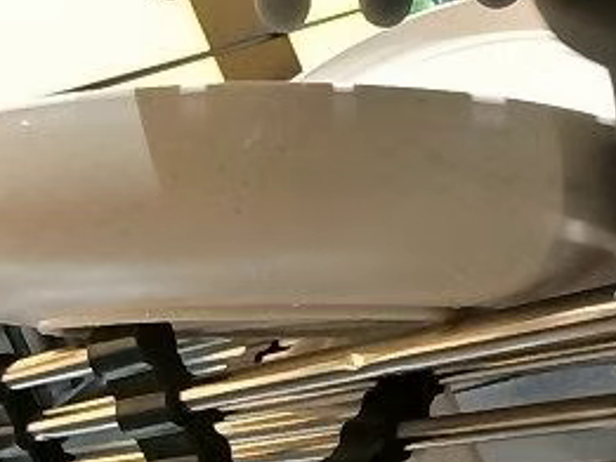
distance camera the surface at (248,142)
Roughly is fine. Use a full sentence.
The range from the camera to the surface at (248,142) is 10 centimetres.
Is the gap between the camera and the surface at (371,279) smaller than 5.5 centimetres? Reply YES or NO.
NO
What's the z-distance of the surface at (567,307) from the camera? Roughly is fine. Use a full sentence.
In this image, the depth of the surface at (567,307) is roughly 14 centimetres.
Camera-to-surface at (397,168) range? Roughly is fine. Use a full sentence.
Measured from the camera, the surface at (397,168) is 11 centimetres away.
